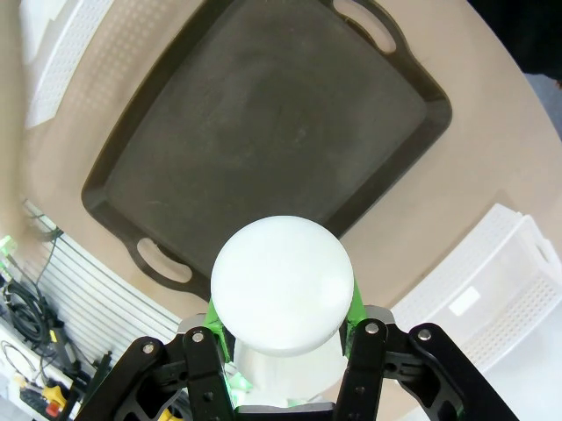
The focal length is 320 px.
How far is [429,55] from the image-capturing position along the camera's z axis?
1.009ft

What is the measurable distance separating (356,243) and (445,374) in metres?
0.331

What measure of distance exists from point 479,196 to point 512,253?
0.130 metres

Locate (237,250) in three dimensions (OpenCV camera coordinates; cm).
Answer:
(-1.6, 1.2, 11.2)

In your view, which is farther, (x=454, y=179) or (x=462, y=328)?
(x=462, y=328)

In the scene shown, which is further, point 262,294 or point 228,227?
point 228,227

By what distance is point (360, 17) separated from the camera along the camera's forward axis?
0.288 metres

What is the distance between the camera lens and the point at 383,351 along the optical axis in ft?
0.294

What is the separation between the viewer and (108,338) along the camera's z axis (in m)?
0.686

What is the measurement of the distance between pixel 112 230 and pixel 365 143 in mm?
332

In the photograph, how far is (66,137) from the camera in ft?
1.142

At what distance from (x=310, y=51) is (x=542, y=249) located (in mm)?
420

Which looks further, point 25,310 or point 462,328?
point 25,310

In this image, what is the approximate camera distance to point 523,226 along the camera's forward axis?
1.248ft

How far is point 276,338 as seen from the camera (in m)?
0.097

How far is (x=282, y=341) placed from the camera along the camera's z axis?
0.097 metres

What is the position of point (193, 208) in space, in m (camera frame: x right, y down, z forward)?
(-0.109, -0.011, 0.383)

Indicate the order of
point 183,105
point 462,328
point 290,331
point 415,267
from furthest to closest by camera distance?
point 462,328 → point 415,267 → point 183,105 → point 290,331

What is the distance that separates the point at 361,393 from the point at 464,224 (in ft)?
1.285

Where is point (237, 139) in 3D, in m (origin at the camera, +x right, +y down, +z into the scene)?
(-0.050, -0.086, 0.349)

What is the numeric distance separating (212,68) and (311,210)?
0.200 meters

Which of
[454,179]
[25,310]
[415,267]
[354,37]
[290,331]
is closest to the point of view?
[290,331]

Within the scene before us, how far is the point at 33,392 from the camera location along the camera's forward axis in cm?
68.6
